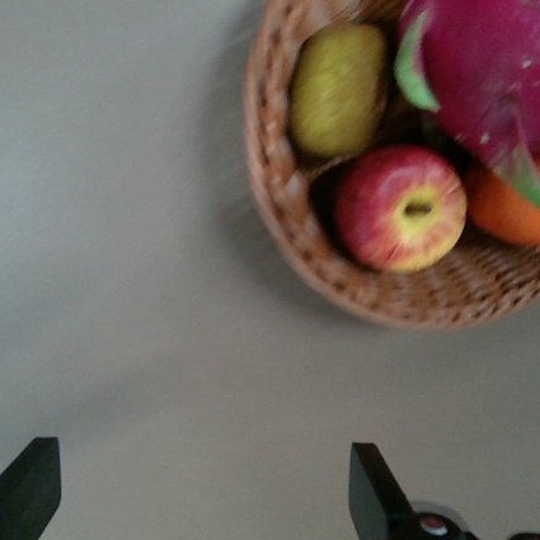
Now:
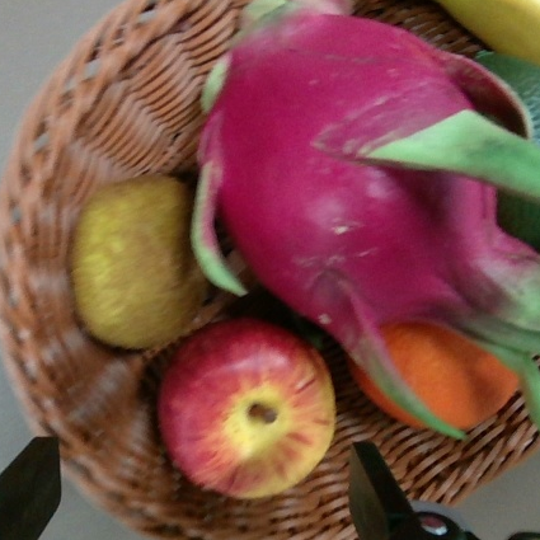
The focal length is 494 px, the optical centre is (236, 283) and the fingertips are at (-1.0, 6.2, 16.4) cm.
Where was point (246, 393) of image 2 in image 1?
[413, 190]
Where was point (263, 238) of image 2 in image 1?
[460, 70]
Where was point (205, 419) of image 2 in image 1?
[382, 205]
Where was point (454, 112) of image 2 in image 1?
out of view
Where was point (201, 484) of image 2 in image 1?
[367, 255]
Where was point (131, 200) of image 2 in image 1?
[355, 36]
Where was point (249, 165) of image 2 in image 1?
[462, 13]
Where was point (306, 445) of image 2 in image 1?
[446, 234]
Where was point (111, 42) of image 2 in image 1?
out of view
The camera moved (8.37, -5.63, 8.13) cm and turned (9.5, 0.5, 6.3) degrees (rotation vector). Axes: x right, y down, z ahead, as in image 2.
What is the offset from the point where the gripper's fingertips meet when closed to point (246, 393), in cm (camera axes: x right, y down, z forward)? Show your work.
In image 1: (413, 190)
Lens distortion: small
With the camera's turn undone = (413, 190) rotated by (-9.5, -0.5, -6.3) degrees = (398, 255)
Disparity in x = 398 − 246 = 152 px
Pixels from centre = 398 − 236 = 162 px
Depth = (focal length × move right − pixels from centre × move ahead) ÷ disparity = (494 × 8.37 − 162 × 8.13) ÷ 152 = (4134.78 − 1317.06) ÷ 152 = 2817.72 ÷ 152 = 18.5 cm
Right of the camera = (x − centre x) × depth ÷ focal length = (246 − 236) × 18.5 ÷ 494 = 0.4 cm
Down from the camera = (y − centre y) × depth ÷ focal length = (393 − 283) × 18.5 ÷ 494 = 4.1 cm
Offset = (right, down, depth) − fingertips = (0.4, 4.1, 18.5) − (-1.0, 6.2, 16.4) = (1.4, -2.1, 2.1) cm
If I closed now, would that point be between the fingertips? no
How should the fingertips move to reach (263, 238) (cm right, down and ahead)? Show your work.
In image 1: (460, 70)
Lens distortion: small
With the camera's turn undone = (460, 70) rotated by (-9.5, -0.5, -6.3) degrees = (423, 141)
Disparity in x = 423 − 263 = 160 px
Pixels from centre = 423 − 236 = 187 px
Depth = (focal length × move right − pixels from centre × move ahead) ÷ disparity = (494 × 8.37 − 187 × 8.13) ÷ 160 = (4134.78 − 1520.31) ÷ 160 = 2614.47 ÷ 160 = 16.3 cm
Right of the camera = (x − centre x) × depth ÷ focal length = (263 − 236) × 16.3 ÷ 494 = 0.9 cm
Down from the camera = (y − centre y) × depth ÷ focal length = (238 − 283) × 16.3 ÷ 494 = -1.5 cm
Offset = (right, down, depth) − fingertips = (0.9, -1.5, 16.3) − (-1.0, 6.2, 16.4) = (1.9, -7.7, -0.1) cm
If I closed now, would that point be between the fingertips? no
